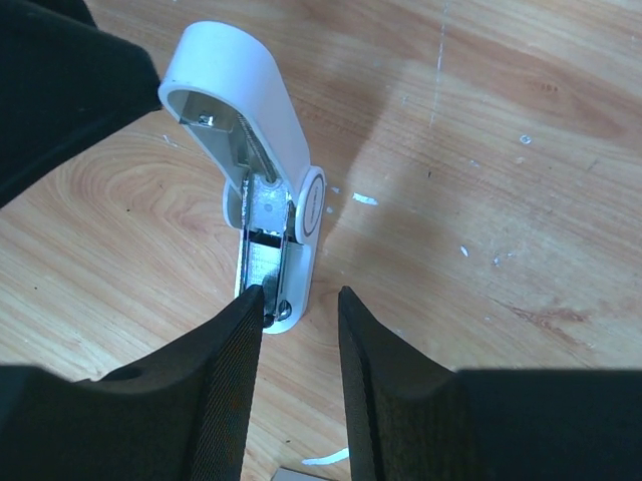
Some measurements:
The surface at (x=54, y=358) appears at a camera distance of 20.9 cm.
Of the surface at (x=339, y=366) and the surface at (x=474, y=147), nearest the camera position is the surface at (x=474, y=147).
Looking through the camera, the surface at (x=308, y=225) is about 14.2 cm away.
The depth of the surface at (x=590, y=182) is 13.2 cm.
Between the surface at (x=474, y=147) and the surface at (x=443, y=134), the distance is 1.1 cm.
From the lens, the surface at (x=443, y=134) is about 14.0 cm away.
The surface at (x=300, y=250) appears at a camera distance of 14.8 cm.
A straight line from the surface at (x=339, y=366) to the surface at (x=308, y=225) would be 6.1 cm long.
